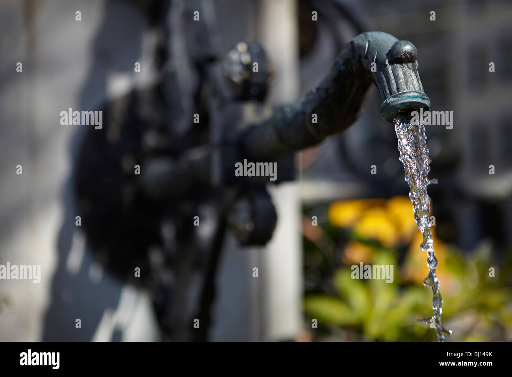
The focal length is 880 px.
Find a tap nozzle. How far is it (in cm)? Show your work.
Location: (392, 73)
Opposite edges: (372, 32), (411, 117)
Apparent span = sqrt((411 - 372)**2 + (117 - 32)**2) = 94 px
True span ~ 6.3 cm
Depth = focal length * true span / apparent span = 880 * 6.3 / 94 = 59.0 cm
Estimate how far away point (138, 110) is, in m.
0.967
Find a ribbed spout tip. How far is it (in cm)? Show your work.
Location: (404, 105)
Opposite edges: (380, 112), (428, 97)
Apparent span = sqrt((428 - 380)**2 + (112 - 97)**2) = 50 px
True span ~ 3.3 cm
Depth = focal length * true span / apparent span = 880 * 3.3 / 50 = 58.1 cm
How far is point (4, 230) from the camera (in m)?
0.845
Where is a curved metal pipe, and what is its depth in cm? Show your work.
Location: (344, 96)
Opposite edges: (242, 153), (416, 56)
Apparent span = sqrt((416 - 242)**2 + (153 - 56)**2) = 199 px
True span ~ 14.8 cm
Depth = focal length * true span / apparent span = 880 * 14.8 / 199 = 65.4 cm
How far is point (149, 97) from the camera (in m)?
0.980
